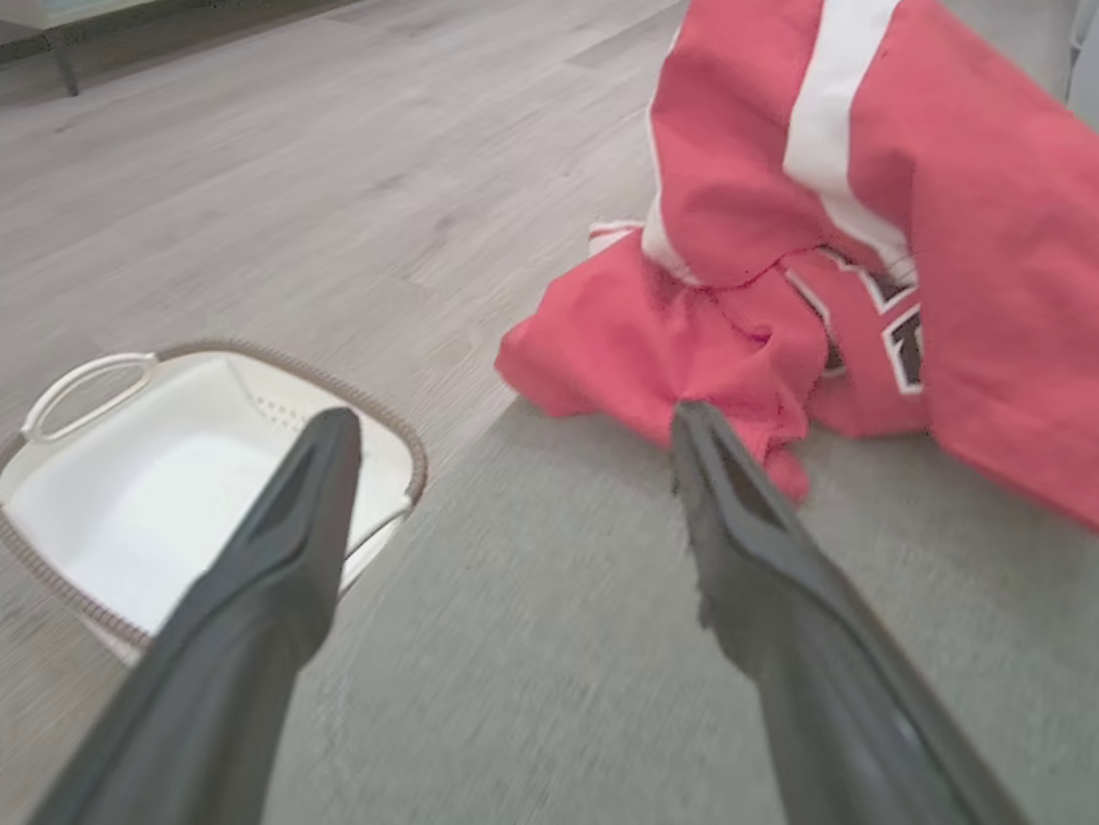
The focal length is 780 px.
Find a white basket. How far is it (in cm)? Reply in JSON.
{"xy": [118, 492], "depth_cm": 61.1}
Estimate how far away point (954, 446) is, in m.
0.218
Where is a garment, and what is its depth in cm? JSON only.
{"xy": [1004, 292], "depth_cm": 21.3}
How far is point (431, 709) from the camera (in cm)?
21.0
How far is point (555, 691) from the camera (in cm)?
20.8
